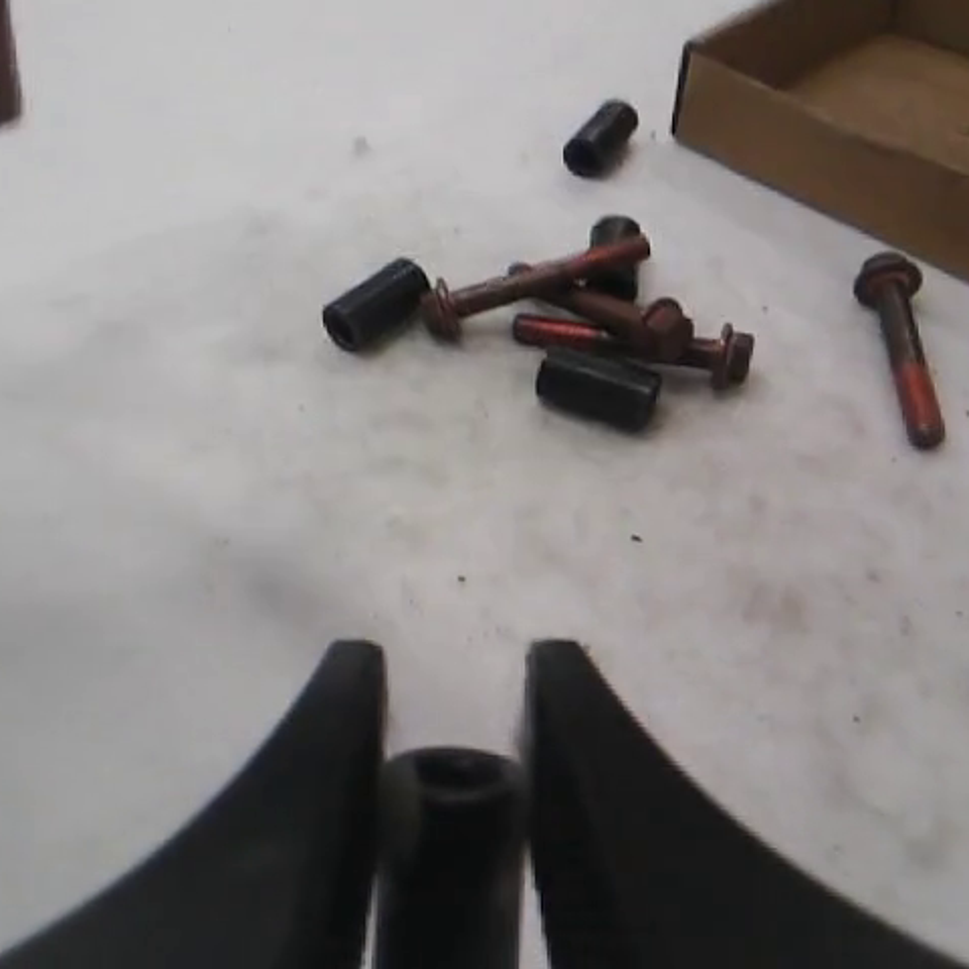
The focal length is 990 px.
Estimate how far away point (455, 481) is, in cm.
27.9
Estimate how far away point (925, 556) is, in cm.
26.1
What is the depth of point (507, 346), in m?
0.318
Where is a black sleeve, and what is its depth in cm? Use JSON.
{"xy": [449, 808], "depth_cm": 10.1}
